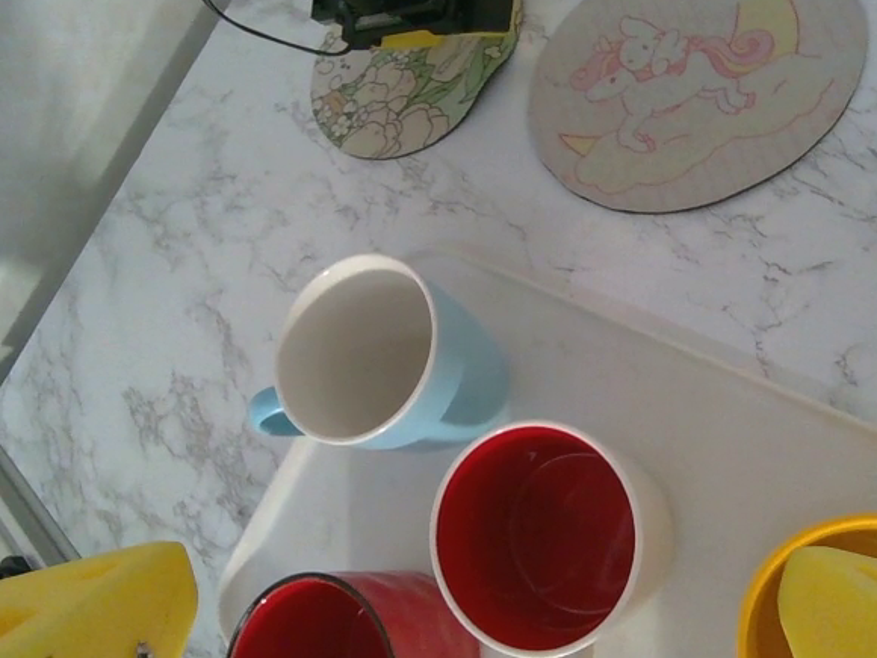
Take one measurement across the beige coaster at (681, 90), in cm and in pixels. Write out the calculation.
Real span ≈ 17.6 cm
Edge pixels: (531, 94), (852, 94)
Apparent span = 852 − 531 = 321 px
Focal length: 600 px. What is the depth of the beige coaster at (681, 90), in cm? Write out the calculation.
Distance = focal length × real span ÷ apparent span = 600 × 17.6 ÷ 321 = 32.9 cm
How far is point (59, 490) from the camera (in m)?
0.469
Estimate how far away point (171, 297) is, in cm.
47.4
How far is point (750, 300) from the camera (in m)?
0.288
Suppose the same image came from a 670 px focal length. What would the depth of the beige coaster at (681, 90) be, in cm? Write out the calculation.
Distance = focal length × real span ÷ apparent span = 670 × 17.6 ÷ 321 = 36.7 cm
